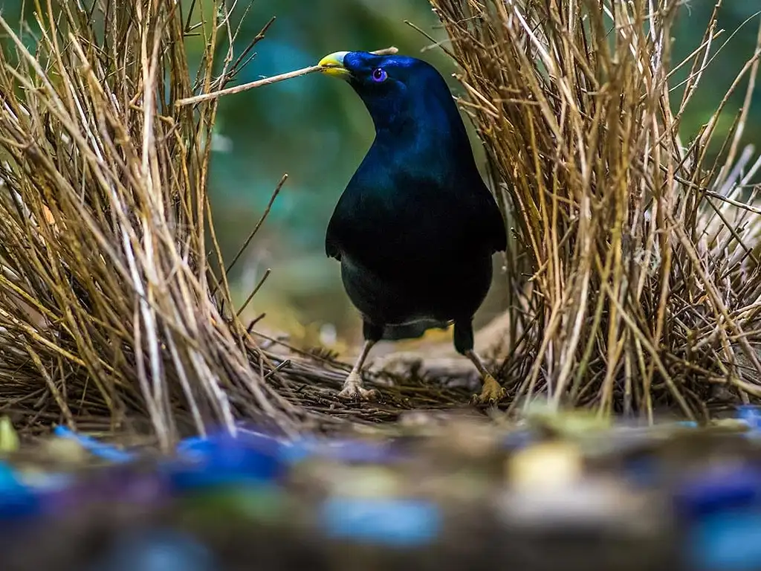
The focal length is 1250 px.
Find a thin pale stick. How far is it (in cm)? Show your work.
Pixel: (267, 81)
Edge pixels: (175, 103), (397, 49)
Span in the image = √((397 − 175)² + (103 − 49)²) = 228 px
Actual span ≈ 11.5 cm
Depth = focal length × actual span ÷ span in the image = 1250 × 11.5 ÷ 228 = 63.0 cm
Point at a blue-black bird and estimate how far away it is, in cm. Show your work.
Pixel: (413, 213)
Edge pixels: (394, 55), (474, 399)
Span in the image = √((474 − 394)² + (399 − 55)²) = 353 px
Actual span ≈ 21.6 cm
Depth = focal length × actual span ÷ span in the image = 1250 × 21.6 ÷ 353 = 76.5 cm
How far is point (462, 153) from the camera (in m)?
0.764
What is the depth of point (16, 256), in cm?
65.4
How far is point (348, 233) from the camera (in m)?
0.766
